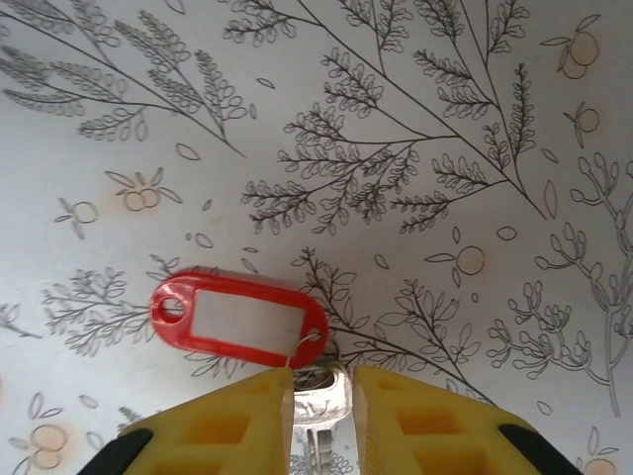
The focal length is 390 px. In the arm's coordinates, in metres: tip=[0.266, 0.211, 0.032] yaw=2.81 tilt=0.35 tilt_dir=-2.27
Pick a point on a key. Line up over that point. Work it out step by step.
Key: at (321, 401)
Spot straight below the gripper: (314, 353)
Error right in the image ≈ 0.001 m
Error up in the image ≈ -0.016 m
Image right, in the arm's axes = (cos(yaw), sin(yaw)) = (cos(2.81), sin(2.81)) = (-0.946, 0.326)
Image up, in the arm's axes = (-sin(yaw), cos(yaw)) = (-0.326, -0.946)
Move = error right * image right + error up * image up = 0.001 * (-0.946, 0.326) + (-0.016) * (-0.326, -0.946) = (0.004, 0.015) m
Goal = tip + move = (0.266, 0.211) + (0.004, 0.015) = (0.270, 0.226) m
Length of the move = sqrt(0.004^2 + 0.015^2) = 0.016 m
Already lined up (within 0.02 m)? 0.016 < 0.02, so yes
